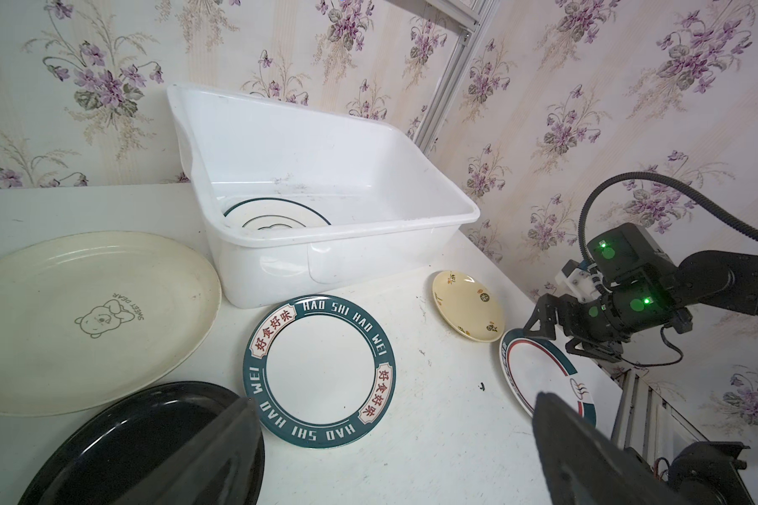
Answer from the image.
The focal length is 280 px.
### how much do we shift the wrist sideways to center the fingers on the cream plate at pixel (x=110, y=300)
Round it. Tell me briefly.
Around 31 cm left.

### Which way and how far, on each of its three axes, should the hand travel to reach the black plate at pixel (x=138, y=432)? Round it. Answer in a sentence.
Travel 22 cm left, 15 cm down and 9 cm forward.

### Relative to where the hand is now, is the lettered plate at pixel (x=318, y=354) left or right? Tell me briefly.
Confirmed: left.

### Give the along-axis distance from the fingertip plane to the lettered plate at pixel (x=318, y=354). Round it. Tell me briefly.
20 cm ahead.

### I need the approach-axis distance from the fingertips to the cream plate at pixel (x=110, y=300). Round it. Tell me briefly.
19 cm from the fingertips.

